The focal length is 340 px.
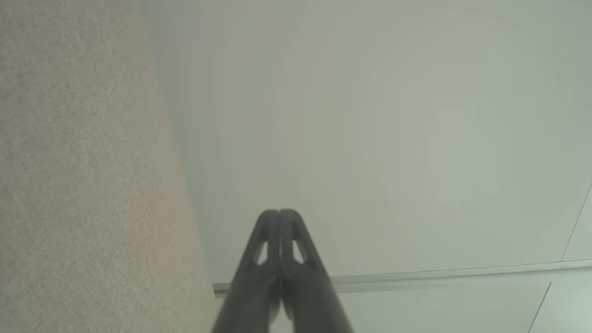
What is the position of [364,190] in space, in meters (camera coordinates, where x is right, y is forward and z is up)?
(0.166, 0.828, -0.059)

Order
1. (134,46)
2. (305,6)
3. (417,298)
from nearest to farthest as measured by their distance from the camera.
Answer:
(134,46)
(305,6)
(417,298)

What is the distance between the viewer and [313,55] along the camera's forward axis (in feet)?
2.319

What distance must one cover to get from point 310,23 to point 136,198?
0.527 meters

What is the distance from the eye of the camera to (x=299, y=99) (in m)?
0.741

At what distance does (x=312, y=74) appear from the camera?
721 millimetres

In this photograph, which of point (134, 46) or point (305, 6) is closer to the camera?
point (134, 46)

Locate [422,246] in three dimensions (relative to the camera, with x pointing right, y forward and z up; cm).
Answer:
(33.1, 88.4, -21.0)

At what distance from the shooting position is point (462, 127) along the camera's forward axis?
0.761m

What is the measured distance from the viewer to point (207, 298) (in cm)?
46.6

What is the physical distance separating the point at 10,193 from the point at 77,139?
6.5cm

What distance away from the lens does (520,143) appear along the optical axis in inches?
30.17

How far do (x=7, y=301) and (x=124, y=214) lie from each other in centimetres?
11.8

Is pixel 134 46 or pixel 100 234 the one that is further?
pixel 134 46

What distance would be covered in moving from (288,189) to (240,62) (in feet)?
1.008

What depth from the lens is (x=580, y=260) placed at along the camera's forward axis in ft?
2.799

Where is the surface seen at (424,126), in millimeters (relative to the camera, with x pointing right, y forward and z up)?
(282, 765, 87)

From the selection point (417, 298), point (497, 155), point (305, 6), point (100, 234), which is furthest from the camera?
point (417, 298)

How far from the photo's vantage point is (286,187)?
2.701ft

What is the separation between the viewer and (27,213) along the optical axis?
16.6cm

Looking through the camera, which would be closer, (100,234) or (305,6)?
(100,234)

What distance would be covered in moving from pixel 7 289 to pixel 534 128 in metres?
0.898

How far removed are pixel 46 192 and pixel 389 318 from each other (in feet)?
3.227
